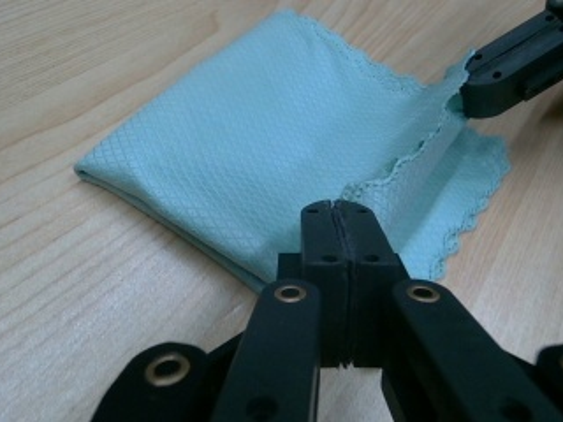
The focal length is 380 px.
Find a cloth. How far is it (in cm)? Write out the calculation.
Position in the image: (275, 132)
Endpoints: (197, 67), (460, 234)
Apparent span = sqrt((460 - 197)**2 + (234 - 67)**2) = 312 px
True span ~ 12.0 cm
Depth = focal length * true span / apparent span = 380 * 12.0 / 312 = 14.6 cm
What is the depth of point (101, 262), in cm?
11.6
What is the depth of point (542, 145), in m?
0.19
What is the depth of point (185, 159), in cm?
11.6
